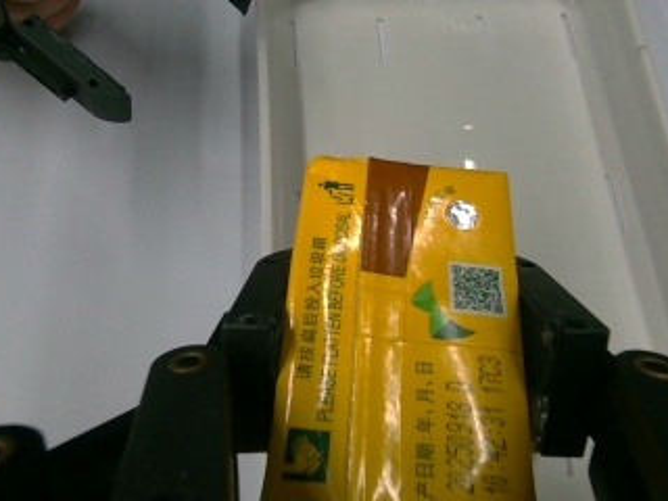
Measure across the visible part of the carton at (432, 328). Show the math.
Actual span ≈ 3.9 cm
Edge pixels: (287, 328), (518, 328)
Apparent span = 518 - 287 = 231 px
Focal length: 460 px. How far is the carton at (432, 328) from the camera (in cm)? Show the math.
Distance from the camera = focal length × actual span / apparent span = 460 × 3.9 / 231 = 7.8 cm
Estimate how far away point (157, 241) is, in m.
0.237
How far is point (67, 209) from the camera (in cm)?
24.1
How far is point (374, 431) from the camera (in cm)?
7.0
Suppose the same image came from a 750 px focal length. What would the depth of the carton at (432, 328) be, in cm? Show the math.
Distance from the camera = focal length × actual span / apparent span = 750 × 3.9 / 231 = 12.7 cm
